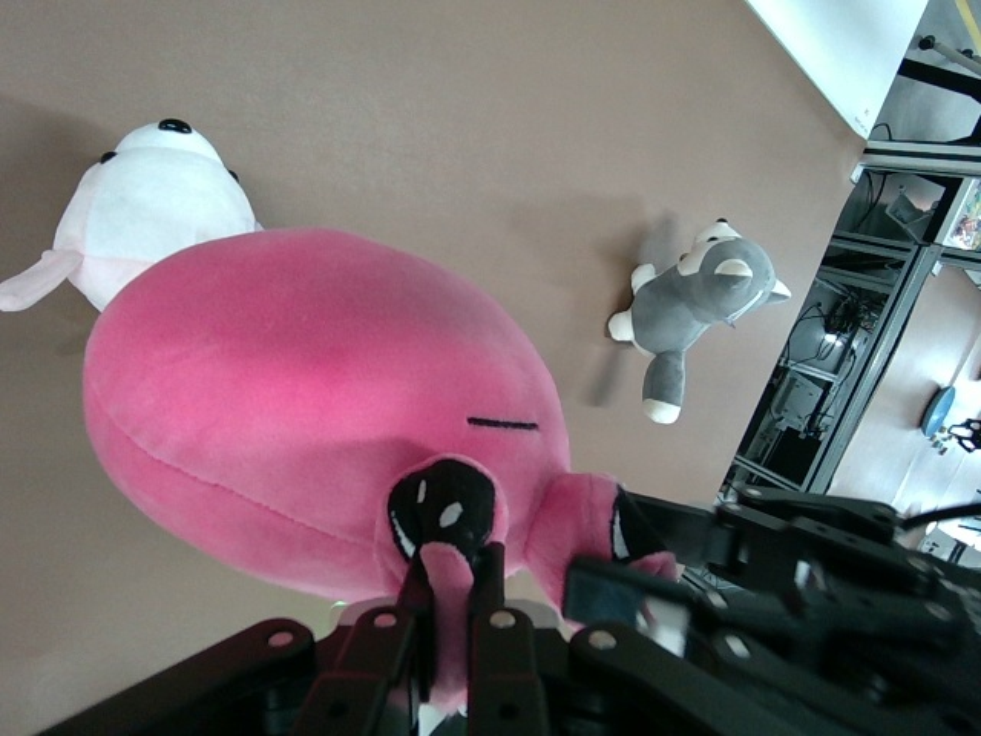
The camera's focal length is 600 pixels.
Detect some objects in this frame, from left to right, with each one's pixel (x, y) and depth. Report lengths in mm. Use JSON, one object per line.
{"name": "white seal plush toy", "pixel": [164, 190], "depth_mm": 304}
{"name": "gray husky plush toy", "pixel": [725, 275], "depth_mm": 674}
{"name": "white board", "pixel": [853, 51], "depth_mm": 870}

